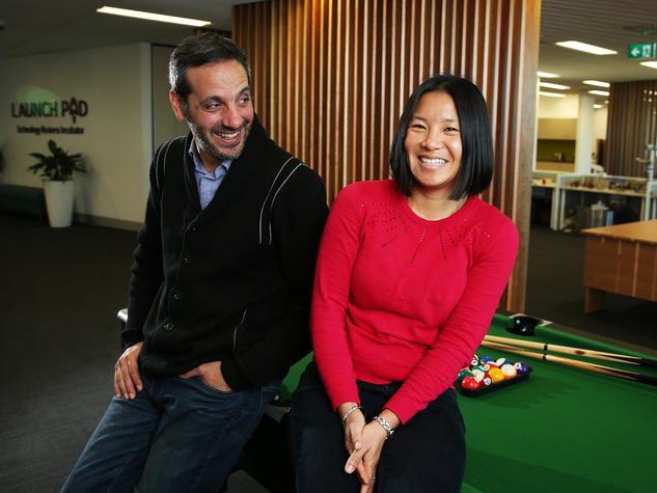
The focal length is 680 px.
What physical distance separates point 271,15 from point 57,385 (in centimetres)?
425

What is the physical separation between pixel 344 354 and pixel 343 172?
4.78 meters

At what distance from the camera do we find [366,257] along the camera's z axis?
1736 millimetres

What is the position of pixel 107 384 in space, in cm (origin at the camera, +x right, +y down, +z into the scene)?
(-135, 84, 416)

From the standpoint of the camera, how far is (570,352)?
2329mm

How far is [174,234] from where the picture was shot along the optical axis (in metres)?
1.90

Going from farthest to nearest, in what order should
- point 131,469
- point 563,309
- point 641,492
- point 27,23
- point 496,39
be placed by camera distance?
1. point 27,23
2. point 563,309
3. point 496,39
4. point 131,469
5. point 641,492

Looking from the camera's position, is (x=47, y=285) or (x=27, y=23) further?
(x=27, y=23)

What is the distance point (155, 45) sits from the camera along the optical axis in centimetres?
1020

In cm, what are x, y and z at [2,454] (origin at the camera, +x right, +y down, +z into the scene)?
(-155, 99, 324)

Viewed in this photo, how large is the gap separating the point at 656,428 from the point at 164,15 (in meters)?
7.27

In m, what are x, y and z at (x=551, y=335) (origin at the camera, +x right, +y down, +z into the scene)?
(0.83, 0.33, 2.53)

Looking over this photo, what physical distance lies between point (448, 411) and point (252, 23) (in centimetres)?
610

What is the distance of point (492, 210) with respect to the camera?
1.75m

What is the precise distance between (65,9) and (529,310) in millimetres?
5878

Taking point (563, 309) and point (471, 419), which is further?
point (563, 309)

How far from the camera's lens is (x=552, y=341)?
98.5 inches

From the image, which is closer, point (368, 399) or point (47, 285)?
point (368, 399)

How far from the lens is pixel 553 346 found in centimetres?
238

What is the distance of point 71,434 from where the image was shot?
11.3 feet

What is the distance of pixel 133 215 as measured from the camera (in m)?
10.7

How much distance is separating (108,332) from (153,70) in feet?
19.9

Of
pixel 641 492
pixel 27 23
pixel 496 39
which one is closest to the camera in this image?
pixel 641 492
